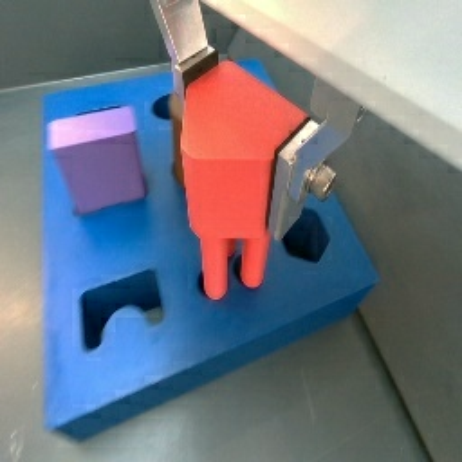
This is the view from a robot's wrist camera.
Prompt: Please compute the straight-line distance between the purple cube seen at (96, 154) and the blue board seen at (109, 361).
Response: 10.0 cm

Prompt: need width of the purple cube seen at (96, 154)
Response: 4.9 cm

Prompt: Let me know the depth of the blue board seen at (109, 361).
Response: 16.9 cm

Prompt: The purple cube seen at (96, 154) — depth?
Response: 18.5 cm

